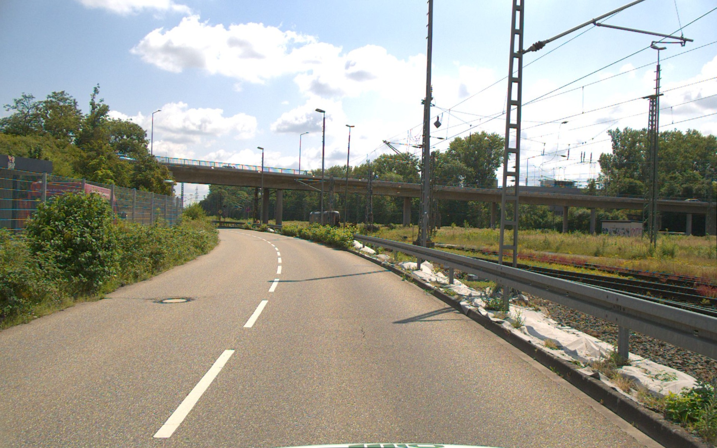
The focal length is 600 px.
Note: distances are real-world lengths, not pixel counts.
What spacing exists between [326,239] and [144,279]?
73.3 feet

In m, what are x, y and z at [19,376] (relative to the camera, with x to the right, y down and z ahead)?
(-3.32, 1.43, 5.80)

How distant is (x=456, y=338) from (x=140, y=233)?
408 inches

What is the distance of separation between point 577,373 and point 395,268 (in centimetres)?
1275

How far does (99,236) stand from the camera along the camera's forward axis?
11616mm

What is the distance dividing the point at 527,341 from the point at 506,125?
6676mm

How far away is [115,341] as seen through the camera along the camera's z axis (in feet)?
24.9

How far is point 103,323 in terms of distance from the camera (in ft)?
29.1

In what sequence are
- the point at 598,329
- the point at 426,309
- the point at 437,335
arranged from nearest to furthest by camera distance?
the point at 437,335 → the point at 598,329 → the point at 426,309

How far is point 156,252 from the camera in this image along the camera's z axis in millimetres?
16642

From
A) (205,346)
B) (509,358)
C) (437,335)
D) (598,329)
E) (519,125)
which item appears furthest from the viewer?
(519,125)

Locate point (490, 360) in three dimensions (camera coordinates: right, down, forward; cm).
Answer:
(141, 148, 672)

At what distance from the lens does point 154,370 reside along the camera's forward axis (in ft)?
20.3

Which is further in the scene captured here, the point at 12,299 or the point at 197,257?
the point at 197,257

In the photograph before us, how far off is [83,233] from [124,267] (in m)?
2.99

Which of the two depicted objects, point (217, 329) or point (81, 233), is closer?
point (217, 329)

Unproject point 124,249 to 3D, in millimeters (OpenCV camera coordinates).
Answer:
(-6050, 701, 15239)

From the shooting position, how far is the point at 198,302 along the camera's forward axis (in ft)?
36.8

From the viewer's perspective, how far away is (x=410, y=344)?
7419 mm

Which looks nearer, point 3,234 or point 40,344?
point 40,344

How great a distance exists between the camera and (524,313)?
10.2m

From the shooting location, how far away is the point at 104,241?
11.9m

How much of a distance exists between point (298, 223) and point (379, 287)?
43.9 m
